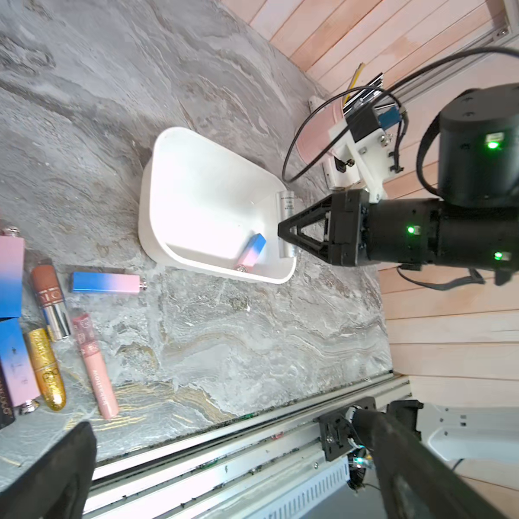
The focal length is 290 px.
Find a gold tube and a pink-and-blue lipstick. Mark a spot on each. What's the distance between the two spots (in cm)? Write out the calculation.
Gold tube: pixel (44, 363), depth: about 26.4 cm
Pink-and-blue lipstick: pixel (249, 256), depth: about 44.0 cm
Difference in the image plane: about 21.7 cm
Depth difference = 44.0 - 26.4 = 17.6 cm
Straight-line distance = sqrt(difference in the image plane^2 + depth difference^2) = sqrt(21.7^2 + 17.6^2) = 27.9 cm
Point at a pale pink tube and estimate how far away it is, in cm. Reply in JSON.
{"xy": [84, 330], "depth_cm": 29.4}
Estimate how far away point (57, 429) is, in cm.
27.5
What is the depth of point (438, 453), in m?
0.432
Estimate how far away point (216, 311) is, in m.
0.412
